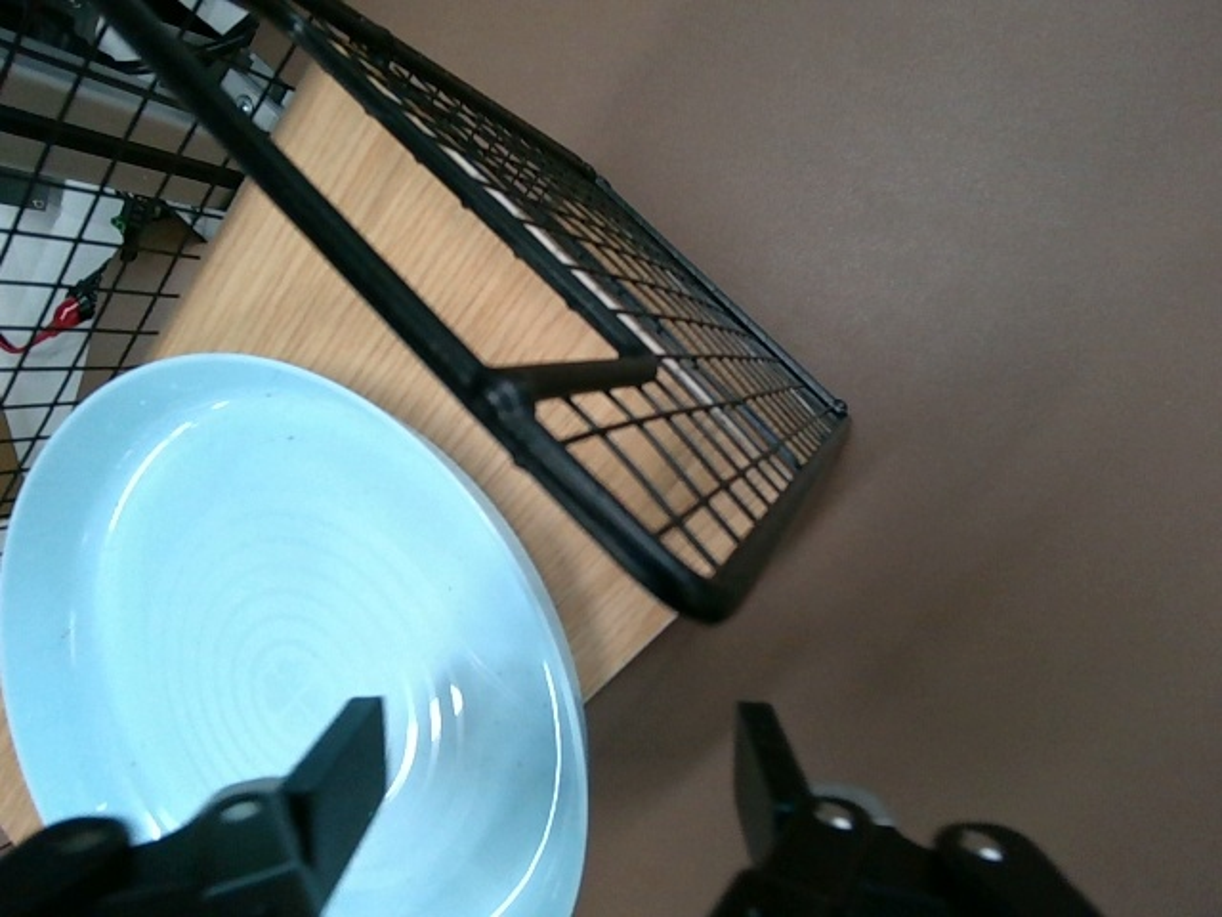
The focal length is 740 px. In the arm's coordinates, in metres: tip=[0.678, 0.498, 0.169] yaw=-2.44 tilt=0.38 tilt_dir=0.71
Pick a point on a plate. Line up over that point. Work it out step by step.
Plate: pixel (239, 554)
Where the gripper would land: (568, 729)
Error right in the image ≈ -0.098 m
Error up in the image ≈ 0.031 m
Image right, in the arm's axes = (cos(yaw), sin(yaw)) = (cos(-2.44), sin(-2.44)) = (-0.764, -0.645)
Image up, in the arm's axes = (-sin(yaw), cos(yaw)) = (0.645, -0.764)
Move = error right × image right + error up × image up = -0.098 × (-0.764, -0.645) + 0.031 × (0.645, -0.764) = (0.095, 0.040) m
New position = tip + move = (0.678, 0.498) + (0.095, 0.040) = (0.773, 0.538) m
Length of the move = √(0.095² + 0.040²) = 0.103 m
Lined up to begin with (within 0.02 m)? 0.103 ≥ 0.02, so no
